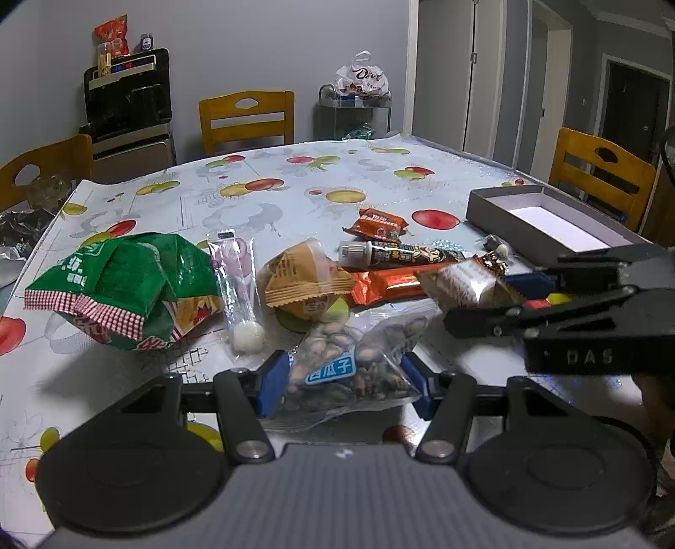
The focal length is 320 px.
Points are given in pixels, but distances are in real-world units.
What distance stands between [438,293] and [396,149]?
596mm

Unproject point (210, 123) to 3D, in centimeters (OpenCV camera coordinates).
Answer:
(-56.4, -67.7, 113.2)

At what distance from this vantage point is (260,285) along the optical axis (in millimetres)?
195

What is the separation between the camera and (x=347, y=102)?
4.221 ft

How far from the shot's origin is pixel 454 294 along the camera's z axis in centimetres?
18.5

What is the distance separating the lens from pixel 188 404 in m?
0.08

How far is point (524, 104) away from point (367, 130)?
5.622 ft

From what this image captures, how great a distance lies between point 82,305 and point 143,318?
0.05m

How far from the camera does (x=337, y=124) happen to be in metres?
1.45

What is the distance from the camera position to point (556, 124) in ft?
8.01

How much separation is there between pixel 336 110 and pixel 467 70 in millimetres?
1470

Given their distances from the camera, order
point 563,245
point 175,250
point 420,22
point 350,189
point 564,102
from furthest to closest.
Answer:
point 564,102
point 420,22
point 350,189
point 563,245
point 175,250

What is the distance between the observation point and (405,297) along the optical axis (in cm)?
24.1

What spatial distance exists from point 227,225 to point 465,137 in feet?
8.37

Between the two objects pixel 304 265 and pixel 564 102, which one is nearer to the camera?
pixel 304 265

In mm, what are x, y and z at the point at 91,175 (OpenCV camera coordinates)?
(-558, -234, 498)

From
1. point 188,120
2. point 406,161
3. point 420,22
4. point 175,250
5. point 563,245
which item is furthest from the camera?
point 420,22

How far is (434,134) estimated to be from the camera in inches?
99.62

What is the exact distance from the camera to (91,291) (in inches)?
4.85

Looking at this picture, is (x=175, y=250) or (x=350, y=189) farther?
(x=350, y=189)

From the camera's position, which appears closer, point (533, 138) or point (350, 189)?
point (350, 189)

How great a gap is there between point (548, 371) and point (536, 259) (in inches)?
8.71

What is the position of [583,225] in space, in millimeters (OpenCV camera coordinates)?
(359, -83, 358)
